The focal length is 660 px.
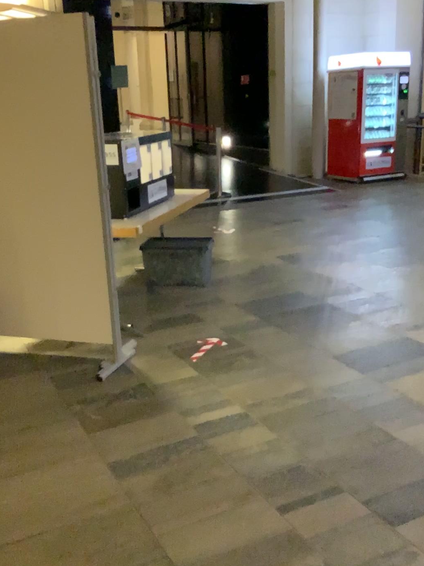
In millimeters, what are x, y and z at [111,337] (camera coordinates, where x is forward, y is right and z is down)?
(3905, -594, 322)

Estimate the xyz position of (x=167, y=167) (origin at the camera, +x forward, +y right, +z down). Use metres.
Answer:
(4.91, -0.33, -0.86)

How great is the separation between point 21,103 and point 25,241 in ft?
2.57

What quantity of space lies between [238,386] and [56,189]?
1.49 m

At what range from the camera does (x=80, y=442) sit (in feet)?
9.96

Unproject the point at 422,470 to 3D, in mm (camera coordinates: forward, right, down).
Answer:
(2682, 863, 765)

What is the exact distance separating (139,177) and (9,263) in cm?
123

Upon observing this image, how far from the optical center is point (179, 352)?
4033 millimetres

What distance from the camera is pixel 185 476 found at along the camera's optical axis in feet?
8.97

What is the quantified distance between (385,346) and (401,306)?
2.59ft

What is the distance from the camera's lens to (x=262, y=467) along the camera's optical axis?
2.77 m

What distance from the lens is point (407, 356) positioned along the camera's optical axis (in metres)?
3.83

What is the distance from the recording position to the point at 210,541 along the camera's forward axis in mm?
2327

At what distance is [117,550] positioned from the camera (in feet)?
7.55

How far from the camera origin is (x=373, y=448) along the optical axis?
2865mm

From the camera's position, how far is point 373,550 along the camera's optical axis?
2235 mm

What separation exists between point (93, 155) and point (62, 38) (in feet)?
2.01

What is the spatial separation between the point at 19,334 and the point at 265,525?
2.25 metres
